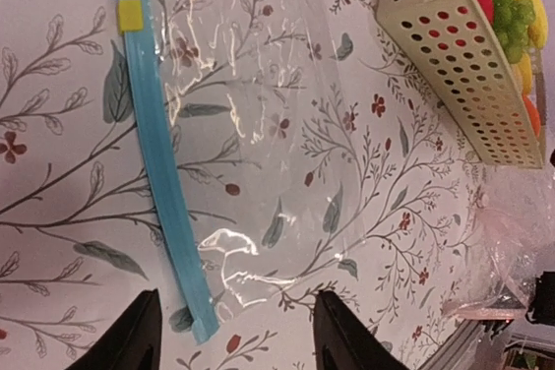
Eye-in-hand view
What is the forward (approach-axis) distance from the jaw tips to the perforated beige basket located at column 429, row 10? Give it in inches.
5.7 in
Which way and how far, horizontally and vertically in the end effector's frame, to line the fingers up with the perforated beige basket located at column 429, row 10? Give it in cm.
12.8 cm right, 8.2 cm up
